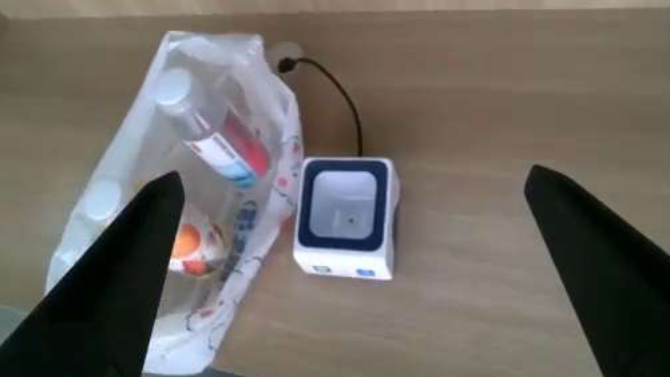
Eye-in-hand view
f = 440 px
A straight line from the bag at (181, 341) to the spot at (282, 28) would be 444 mm long.
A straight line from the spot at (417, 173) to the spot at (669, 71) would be 281 mm long.
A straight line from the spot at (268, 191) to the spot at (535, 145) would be 298 mm long.
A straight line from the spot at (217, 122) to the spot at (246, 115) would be 162 mm long.
